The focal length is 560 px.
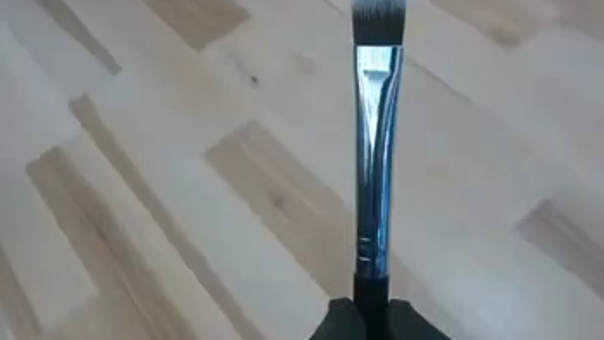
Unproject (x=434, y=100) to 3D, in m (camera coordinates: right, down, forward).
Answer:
(0.075, -0.039, 0.324)

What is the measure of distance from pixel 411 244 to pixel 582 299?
8.1cm

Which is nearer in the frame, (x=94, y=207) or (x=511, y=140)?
(x=511, y=140)

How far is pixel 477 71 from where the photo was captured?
0.331 metres

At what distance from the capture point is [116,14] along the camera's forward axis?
1.396 ft

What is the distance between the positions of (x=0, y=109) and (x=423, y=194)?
0.288 metres

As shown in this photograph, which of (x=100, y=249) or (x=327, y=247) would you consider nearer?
(x=327, y=247)

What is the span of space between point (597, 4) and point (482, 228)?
0.175 m

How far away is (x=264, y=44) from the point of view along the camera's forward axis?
1.240ft

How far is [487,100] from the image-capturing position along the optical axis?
31.8 cm

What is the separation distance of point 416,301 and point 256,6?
242 mm

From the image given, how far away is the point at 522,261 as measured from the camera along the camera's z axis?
25.8 cm

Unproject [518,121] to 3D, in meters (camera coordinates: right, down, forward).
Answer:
(0.118, -0.026, 0.305)

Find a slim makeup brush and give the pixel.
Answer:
[370,135]

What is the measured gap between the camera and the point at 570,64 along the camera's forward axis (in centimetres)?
32.2

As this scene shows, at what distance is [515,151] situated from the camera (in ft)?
0.968

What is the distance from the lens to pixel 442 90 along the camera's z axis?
0.328 metres

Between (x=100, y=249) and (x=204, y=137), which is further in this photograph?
(x=204, y=137)
